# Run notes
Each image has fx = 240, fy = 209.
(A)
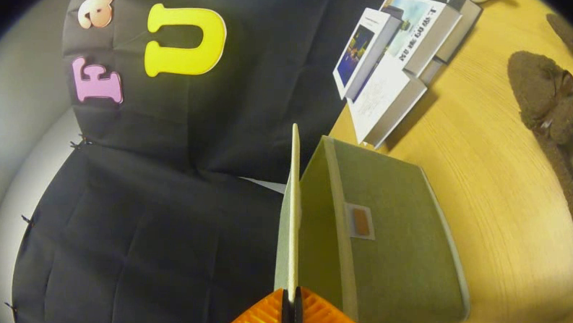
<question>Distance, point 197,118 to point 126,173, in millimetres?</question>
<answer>445</answer>
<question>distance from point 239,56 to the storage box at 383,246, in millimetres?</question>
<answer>749</answer>
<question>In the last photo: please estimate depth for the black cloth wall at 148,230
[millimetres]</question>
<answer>764</answer>
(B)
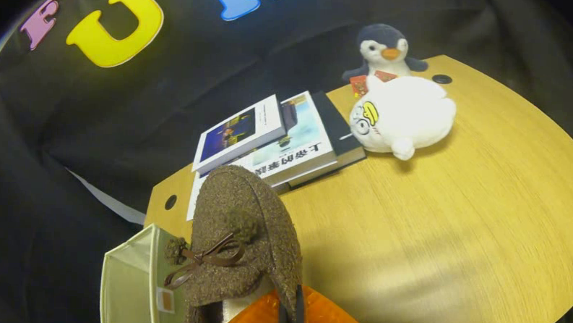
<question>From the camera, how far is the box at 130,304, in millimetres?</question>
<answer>313</answer>
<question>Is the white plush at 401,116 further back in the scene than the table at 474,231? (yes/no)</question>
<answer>Yes</answer>
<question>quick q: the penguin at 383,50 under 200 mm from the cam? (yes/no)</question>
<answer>No</answer>
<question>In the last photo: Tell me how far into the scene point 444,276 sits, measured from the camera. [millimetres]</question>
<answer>232</answer>
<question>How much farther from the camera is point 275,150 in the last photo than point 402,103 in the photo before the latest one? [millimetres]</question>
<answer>126</answer>
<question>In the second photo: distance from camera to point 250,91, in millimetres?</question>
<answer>713</answer>
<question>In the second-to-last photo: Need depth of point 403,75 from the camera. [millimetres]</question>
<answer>316</answer>
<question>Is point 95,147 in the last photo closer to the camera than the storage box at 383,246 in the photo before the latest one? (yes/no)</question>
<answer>No</answer>
